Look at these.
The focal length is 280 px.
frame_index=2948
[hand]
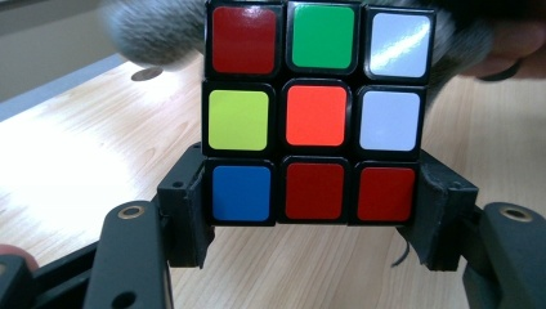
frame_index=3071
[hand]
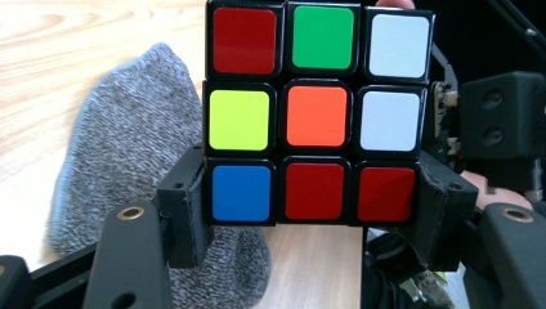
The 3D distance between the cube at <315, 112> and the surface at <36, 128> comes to 17 cm.
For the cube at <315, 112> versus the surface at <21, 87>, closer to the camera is the cube at <315, 112>.
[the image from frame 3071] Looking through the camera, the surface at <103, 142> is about 17 cm away.
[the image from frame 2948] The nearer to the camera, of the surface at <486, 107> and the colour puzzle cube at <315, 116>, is the colour puzzle cube at <315, 116>.
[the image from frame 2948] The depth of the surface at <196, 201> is 8 cm.
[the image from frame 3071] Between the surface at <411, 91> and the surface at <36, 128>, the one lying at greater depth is the surface at <36, 128>.
